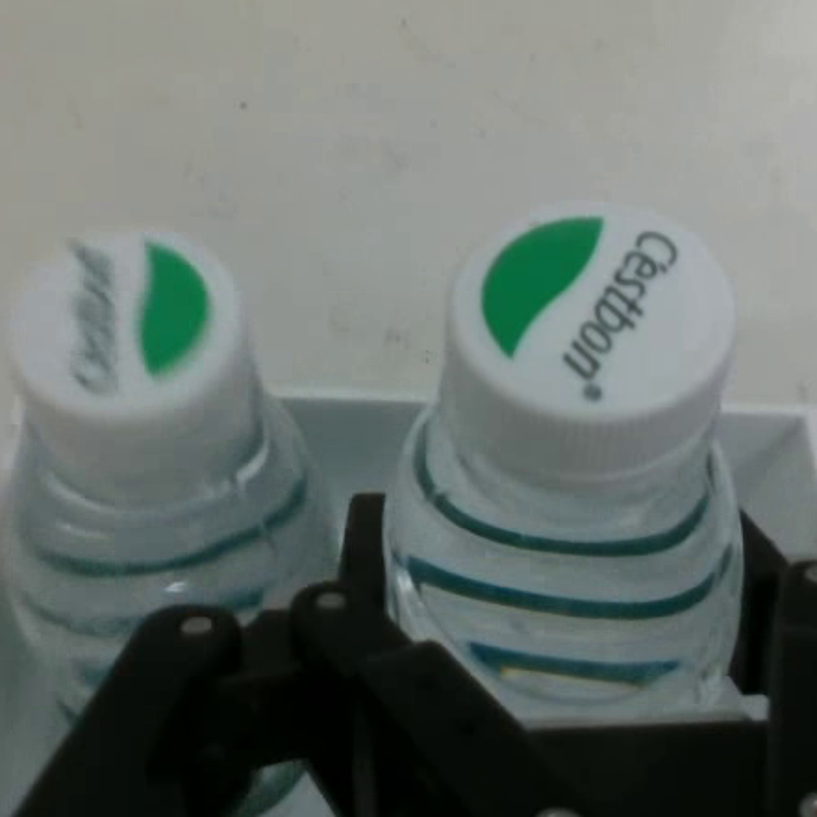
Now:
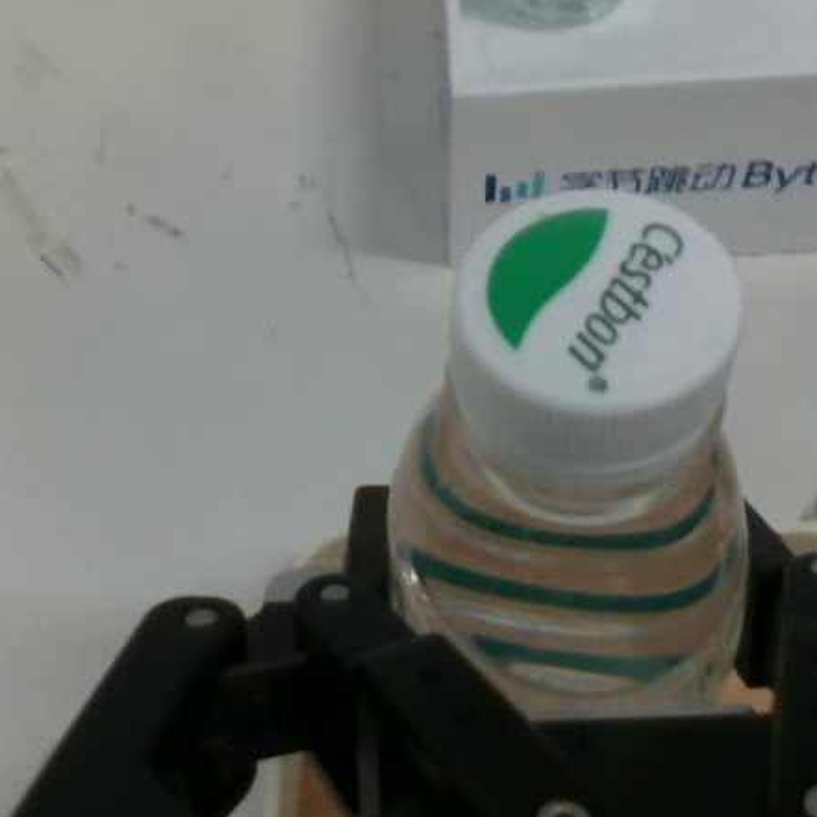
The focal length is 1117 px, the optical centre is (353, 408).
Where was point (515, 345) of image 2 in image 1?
moved
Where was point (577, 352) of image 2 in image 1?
moved
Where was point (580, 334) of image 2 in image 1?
moved
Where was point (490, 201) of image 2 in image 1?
out of view
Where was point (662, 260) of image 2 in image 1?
moved
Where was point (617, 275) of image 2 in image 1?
moved
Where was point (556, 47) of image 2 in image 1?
out of view
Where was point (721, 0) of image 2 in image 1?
out of view
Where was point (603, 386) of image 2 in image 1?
moved
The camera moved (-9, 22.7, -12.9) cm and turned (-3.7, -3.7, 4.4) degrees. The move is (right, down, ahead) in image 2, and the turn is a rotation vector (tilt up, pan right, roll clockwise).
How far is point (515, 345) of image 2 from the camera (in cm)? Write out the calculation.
In image 1: it moved, so can't triangulate
Depth by eye ≈ 13.5 cm
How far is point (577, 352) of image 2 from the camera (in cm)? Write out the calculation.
In image 1: it moved, so can't triangulate
Depth by eye ≈ 13.3 cm
